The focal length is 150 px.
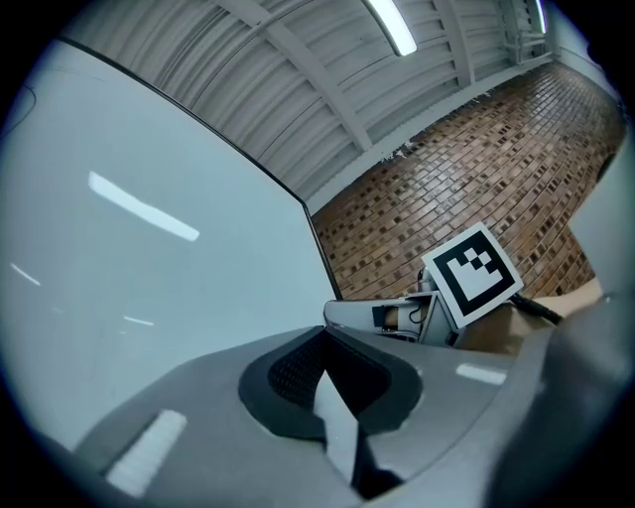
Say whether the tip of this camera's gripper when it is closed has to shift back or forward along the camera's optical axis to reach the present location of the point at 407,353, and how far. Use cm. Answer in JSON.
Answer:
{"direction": "back", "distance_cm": 5.2}

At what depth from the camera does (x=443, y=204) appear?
2.346ft

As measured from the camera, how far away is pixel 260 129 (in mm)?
996

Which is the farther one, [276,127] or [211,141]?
[276,127]

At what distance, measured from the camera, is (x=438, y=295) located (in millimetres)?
94

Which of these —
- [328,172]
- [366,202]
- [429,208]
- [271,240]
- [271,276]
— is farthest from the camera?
[328,172]

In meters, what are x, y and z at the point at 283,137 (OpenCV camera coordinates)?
(-0.313, -1.017, 1.108)

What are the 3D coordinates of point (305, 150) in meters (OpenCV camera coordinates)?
(-0.131, -0.974, 1.255)

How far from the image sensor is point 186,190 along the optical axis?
103 millimetres

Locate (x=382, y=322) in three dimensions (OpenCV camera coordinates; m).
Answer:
(0.061, 0.067, 0.130)

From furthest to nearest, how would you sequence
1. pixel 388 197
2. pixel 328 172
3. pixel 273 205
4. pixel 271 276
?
pixel 328 172
pixel 388 197
pixel 273 205
pixel 271 276

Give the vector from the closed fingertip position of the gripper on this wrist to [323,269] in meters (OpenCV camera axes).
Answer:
(0.000, -0.026, 0.139)

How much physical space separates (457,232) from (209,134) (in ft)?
3.40

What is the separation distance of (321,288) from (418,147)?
133.6cm

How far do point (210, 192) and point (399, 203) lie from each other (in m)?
1.02

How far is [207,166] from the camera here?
143mm

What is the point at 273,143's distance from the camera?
1123 mm

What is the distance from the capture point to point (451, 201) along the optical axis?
68.4cm

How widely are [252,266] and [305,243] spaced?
4.91 inches

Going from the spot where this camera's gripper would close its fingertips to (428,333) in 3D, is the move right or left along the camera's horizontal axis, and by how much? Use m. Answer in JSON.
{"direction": "right", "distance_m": 0.079}

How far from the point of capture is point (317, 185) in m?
1.59

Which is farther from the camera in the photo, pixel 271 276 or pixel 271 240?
pixel 271 240

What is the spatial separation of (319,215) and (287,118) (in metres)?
0.90

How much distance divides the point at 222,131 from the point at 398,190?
1446mm

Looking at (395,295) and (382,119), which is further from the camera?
(382,119)

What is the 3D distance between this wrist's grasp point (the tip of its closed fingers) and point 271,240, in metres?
0.12

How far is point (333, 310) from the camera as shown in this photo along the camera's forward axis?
6.85 inches
